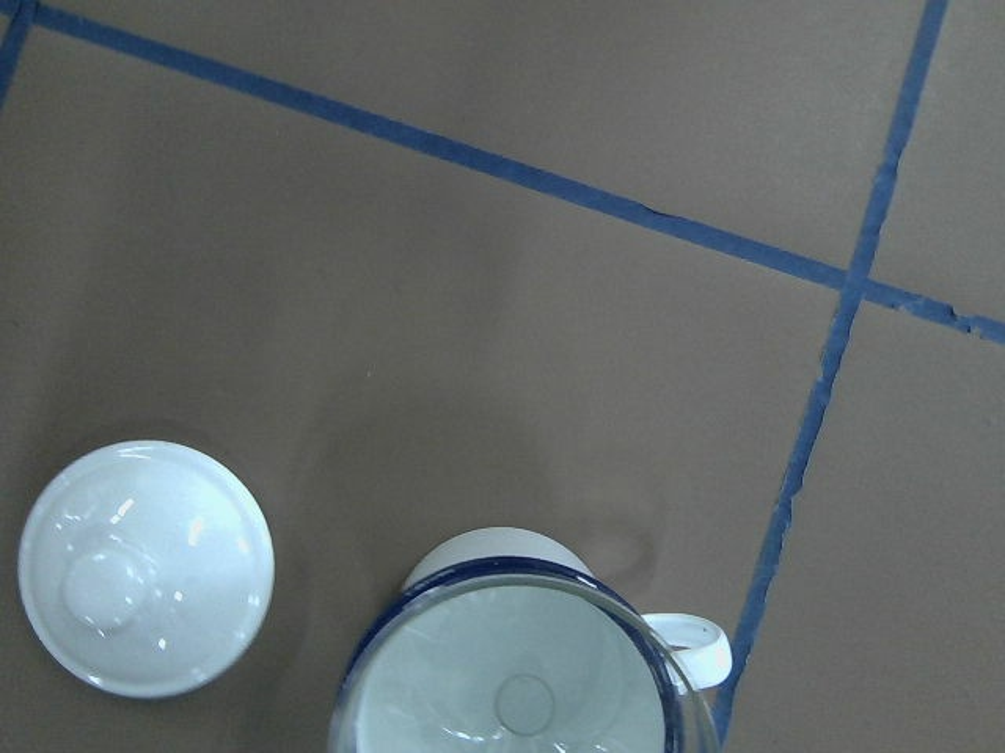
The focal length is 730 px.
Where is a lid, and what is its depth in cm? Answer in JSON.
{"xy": [145, 563], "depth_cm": 30.8}
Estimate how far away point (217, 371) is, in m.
0.329
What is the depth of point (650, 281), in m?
0.334
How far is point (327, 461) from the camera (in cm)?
32.9
